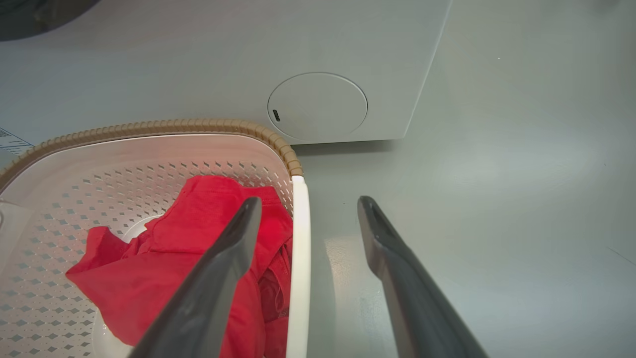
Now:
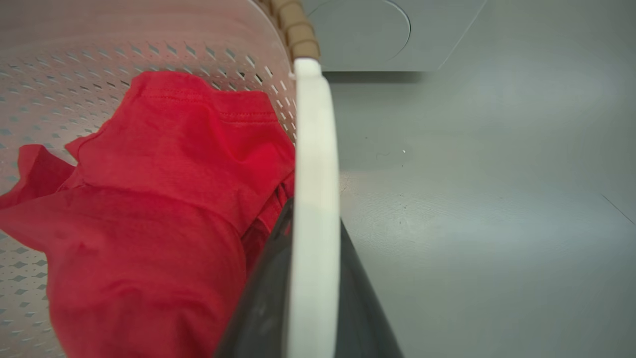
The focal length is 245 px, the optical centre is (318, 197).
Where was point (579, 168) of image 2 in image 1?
[490, 217]
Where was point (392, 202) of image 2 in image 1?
[364, 254]
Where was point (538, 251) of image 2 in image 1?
[475, 280]
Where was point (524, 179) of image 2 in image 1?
[454, 229]
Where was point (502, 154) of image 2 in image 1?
[435, 213]
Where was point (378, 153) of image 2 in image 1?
[350, 219]
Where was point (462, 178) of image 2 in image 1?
[411, 232]
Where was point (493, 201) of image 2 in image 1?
[435, 246]
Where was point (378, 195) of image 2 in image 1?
[354, 249]
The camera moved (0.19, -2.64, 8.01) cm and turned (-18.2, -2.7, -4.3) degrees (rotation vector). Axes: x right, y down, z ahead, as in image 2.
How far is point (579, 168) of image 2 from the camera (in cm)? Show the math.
Same point in image 1: (490, 217)
Lens distortion: too large to triangulate
Depth ≈ 19.7 cm
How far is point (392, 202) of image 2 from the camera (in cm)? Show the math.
Same point in image 1: (364, 254)
Lens distortion: small
With the camera's turn undone = (364, 254) rotated by (18.2, 2.7, 4.3) degrees = (373, 179)
Disparity in y = 179 − 202 = -23 px
Pixels from centre = 179 − 197 = -18 px
Depth = (focal length × move down − pixels from centre × move ahead) ÷ disparity = (245 × (-2.64) − (-18) × 8.01) ÷ (-23) = (-646.8 − (-144.18)) ÷ (-23) = -502.62 ÷ (-23) = 21.9 cm
